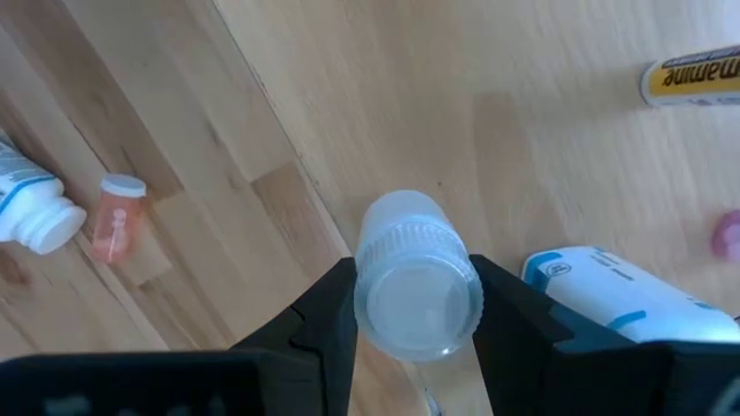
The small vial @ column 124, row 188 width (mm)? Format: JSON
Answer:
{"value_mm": 30}
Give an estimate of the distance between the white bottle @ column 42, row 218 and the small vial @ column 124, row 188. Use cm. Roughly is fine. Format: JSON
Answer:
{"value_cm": 5}
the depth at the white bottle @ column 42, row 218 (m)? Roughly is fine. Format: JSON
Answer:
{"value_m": 0.25}
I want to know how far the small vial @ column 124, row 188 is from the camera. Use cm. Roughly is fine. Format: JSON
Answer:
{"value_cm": 26}
